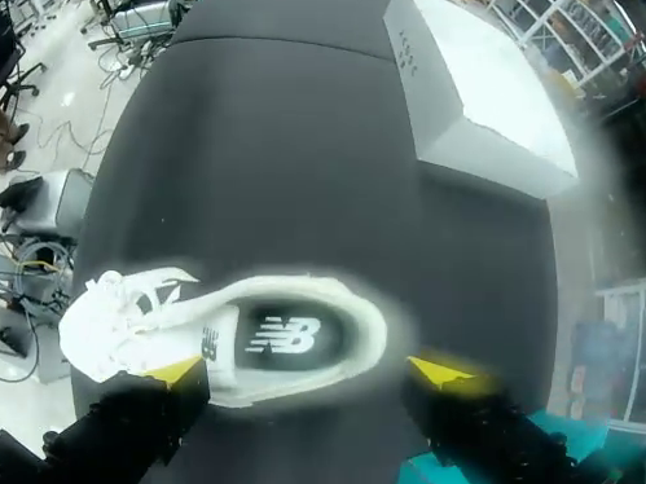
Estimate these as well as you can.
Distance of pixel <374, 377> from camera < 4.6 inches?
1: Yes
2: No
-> 2
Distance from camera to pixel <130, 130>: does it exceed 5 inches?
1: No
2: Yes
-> 2
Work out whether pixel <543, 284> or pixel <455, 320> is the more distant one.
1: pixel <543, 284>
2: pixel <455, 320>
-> 1
